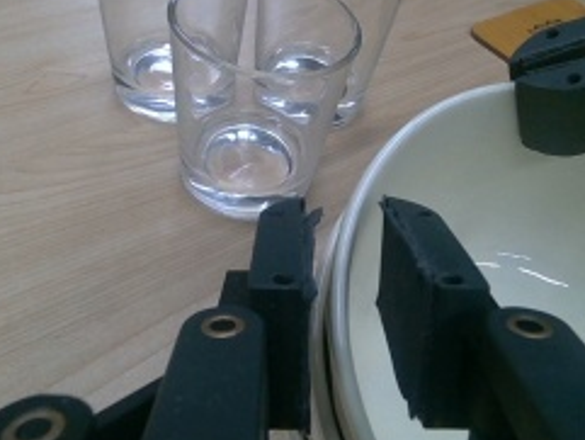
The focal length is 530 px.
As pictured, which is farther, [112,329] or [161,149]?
[161,149]

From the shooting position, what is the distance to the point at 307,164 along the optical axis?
0.230 metres

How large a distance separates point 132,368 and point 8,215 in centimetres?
9.0

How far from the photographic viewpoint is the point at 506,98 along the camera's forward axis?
13.0 centimetres

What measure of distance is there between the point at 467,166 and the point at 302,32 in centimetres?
12.4

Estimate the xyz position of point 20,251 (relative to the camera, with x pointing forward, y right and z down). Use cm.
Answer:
(21.4, -11.1, 1.3)

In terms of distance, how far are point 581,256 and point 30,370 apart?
0.187 m

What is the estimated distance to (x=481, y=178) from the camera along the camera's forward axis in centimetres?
14.5

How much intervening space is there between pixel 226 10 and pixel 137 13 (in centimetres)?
3.9

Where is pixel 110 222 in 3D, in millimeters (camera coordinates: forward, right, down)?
(230, -80, 1)

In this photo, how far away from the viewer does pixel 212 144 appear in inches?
8.32

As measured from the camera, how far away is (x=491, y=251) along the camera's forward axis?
162 mm

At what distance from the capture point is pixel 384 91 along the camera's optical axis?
325mm

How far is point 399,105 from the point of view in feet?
1.043

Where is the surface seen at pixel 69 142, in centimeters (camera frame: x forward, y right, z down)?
(25.5, -10.9, -3.8)

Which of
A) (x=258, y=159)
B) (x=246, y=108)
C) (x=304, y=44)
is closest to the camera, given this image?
(x=246, y=108)

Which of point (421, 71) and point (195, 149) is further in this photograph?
point (421, 71)

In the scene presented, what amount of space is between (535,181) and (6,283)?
19.2cm

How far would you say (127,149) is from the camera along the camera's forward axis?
259 mm

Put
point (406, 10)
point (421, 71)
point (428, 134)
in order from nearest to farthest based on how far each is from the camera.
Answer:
point (428, 134) → point (421, 71) → point (406, 10)

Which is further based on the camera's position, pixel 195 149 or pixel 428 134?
pixel 195 149

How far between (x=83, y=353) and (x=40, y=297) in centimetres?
3.0

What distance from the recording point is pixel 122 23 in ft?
0.768
